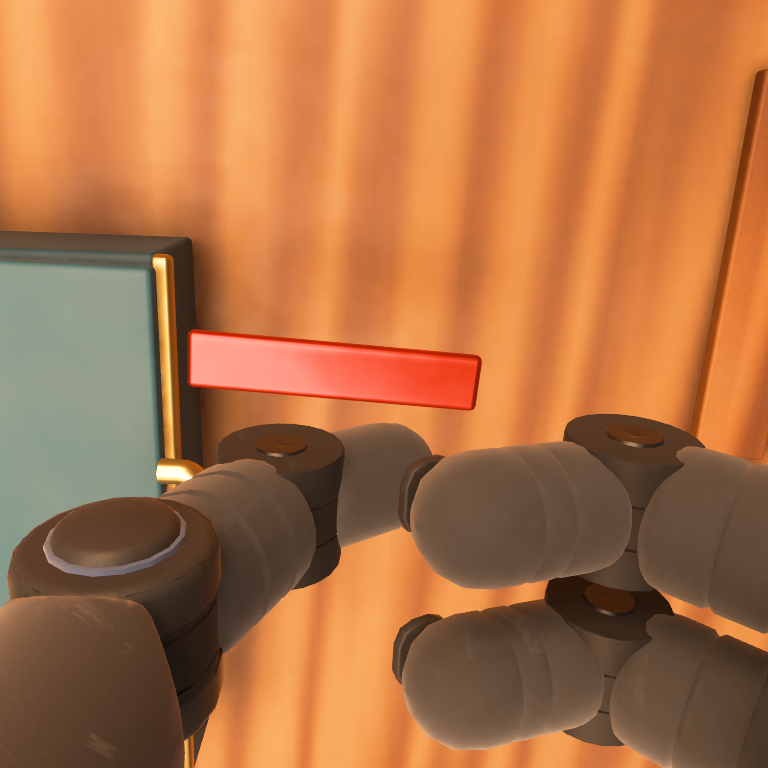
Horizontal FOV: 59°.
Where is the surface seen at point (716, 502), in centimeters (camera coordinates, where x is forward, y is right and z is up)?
(9.3, 4.5, -1.6)

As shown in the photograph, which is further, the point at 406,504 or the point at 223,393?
the point at 223,393

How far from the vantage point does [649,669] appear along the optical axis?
10.6 centimetres

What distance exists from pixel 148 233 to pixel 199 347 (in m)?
0.081

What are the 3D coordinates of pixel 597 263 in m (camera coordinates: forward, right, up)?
(0.269, 0.084, 0.047)

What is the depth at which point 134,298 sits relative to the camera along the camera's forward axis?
21.2 cm

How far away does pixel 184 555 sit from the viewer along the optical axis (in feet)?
0.298

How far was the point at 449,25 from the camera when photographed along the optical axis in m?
0.242

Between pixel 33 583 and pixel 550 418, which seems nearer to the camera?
pixel 33 583

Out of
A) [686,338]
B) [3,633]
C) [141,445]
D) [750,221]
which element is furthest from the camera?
[686,338]

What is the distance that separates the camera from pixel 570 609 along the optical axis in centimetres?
11.4

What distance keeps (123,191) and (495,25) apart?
0.149m

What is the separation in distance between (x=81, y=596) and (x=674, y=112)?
25.6cm

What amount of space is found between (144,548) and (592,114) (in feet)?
0.754

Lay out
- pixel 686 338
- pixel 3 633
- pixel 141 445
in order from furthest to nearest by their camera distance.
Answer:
pixel 686 338
pixel 141 445
pixel 3 633

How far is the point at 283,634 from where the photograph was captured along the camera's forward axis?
32.1 centimetres

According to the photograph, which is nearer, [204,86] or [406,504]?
[406,504]

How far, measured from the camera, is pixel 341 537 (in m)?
0.133

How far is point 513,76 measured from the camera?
0.247 m

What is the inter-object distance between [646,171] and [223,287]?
0.551ft

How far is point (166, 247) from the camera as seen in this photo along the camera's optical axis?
23.3 cm

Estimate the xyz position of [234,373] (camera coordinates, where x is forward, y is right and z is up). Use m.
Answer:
(0.209, -0.046, 0.003)

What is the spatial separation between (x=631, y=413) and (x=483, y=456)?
0.690 feet
